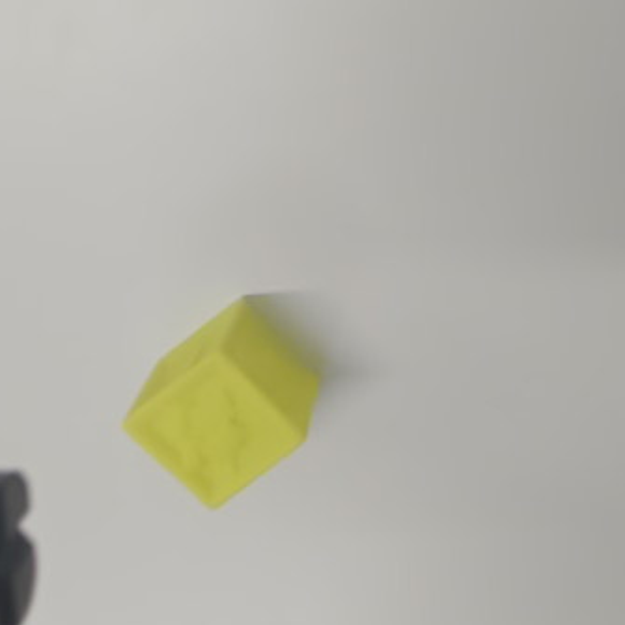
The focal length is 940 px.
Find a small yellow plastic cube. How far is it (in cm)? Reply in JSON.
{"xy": [226, 403], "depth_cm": 38.3}
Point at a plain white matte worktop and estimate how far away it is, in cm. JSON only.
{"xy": [583, 81], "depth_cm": 38.4}
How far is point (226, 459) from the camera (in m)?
0.392
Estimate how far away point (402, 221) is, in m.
0.408
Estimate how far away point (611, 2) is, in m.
0.373
